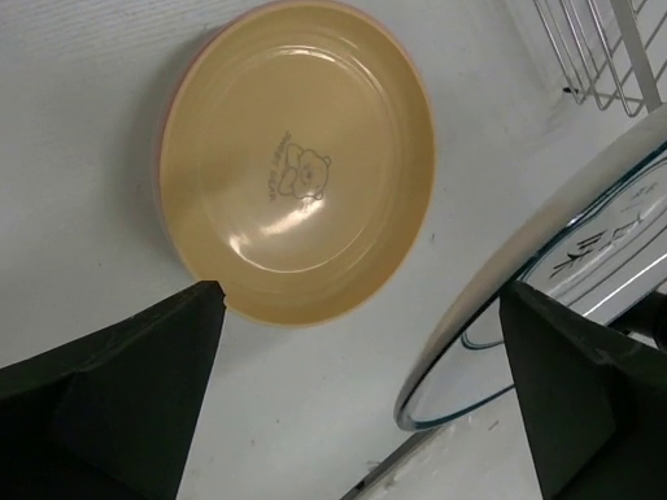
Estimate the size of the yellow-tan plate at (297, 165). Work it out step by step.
Real size ≈ 19.2 cm
Opposite edges: (296, 0), (296, 324)
Size in the image = 324 - 0 = 324 px
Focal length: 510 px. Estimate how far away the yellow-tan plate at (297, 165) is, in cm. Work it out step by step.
Distance = focal length · real size / size in the image = 510 · 19.2 / 324 = 30.2 cm
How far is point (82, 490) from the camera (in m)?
0.081
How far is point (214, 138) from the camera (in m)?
0.286
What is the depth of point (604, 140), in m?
0.594
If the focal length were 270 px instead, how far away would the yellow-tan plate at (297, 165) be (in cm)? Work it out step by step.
Distance = focal length · real size / size in the image = 270 · 19.2 / 324 = 16.0 cm
